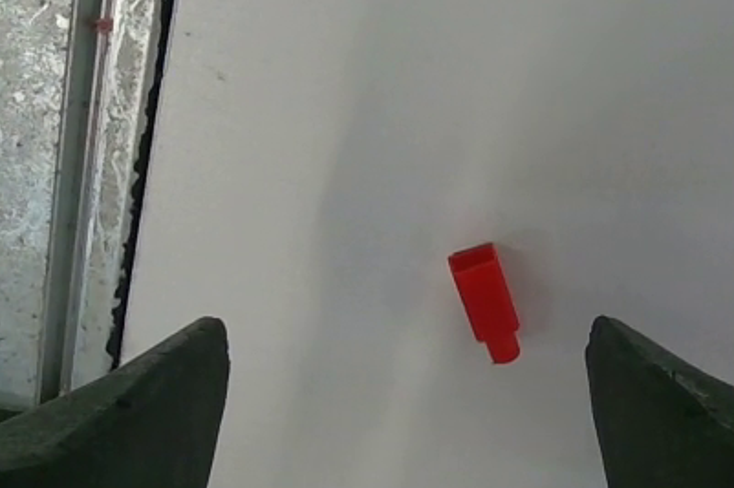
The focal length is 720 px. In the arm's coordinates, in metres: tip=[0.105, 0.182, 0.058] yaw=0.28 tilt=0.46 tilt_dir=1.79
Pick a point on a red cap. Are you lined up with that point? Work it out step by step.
Red cap: at (476, 271)
Going straight down, the gripper lands at: (400, 235)
Gap right in the image ≈ 0.020 m
Gap up in the image ≈ -0.007 m
Image right, in the arm's axes = (cos(yaw), sin(yaw)) = (cos(0.28), sin(0.28)) = (0.961, 0.276)
Image up, in the arm's axes = (-sin(yaw), cos(yaw)) = (-0.276, 0.961)
Move = gap right × image right + gap up × image up = 0.020 × (0.961, 0.276) + (-0.007) × (-0.276, 0.961) = (0.021, -0.001) m
Goal = tip + move = (0.105, 0.182) + (0.021, -0.001) = (0.126, 0.181) m
Length of the move = √(0.021² + (-0.001)²) = 0.021 m
Lined up (within 0.02 m)? 0.021 ≥ 0.02, so no
